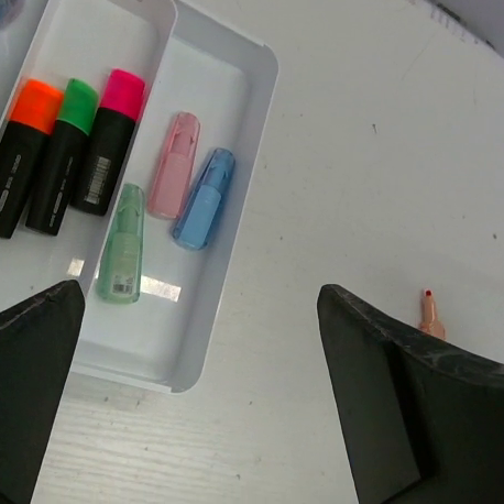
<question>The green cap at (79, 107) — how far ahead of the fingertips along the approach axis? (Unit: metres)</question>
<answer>Around 0.172 m to go.</answer>
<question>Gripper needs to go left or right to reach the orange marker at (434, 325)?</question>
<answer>Right, no doubt.</answer>
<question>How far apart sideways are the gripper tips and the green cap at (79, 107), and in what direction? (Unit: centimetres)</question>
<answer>8.6 cm to the left, more or less.</answer>
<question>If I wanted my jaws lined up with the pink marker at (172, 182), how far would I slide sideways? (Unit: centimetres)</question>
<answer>I'd say 2.7 cm to the left.</answer>
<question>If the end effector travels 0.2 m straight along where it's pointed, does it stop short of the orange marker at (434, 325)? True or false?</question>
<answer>false</answer>
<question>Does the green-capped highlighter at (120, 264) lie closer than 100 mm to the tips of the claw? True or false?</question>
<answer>false</answer>
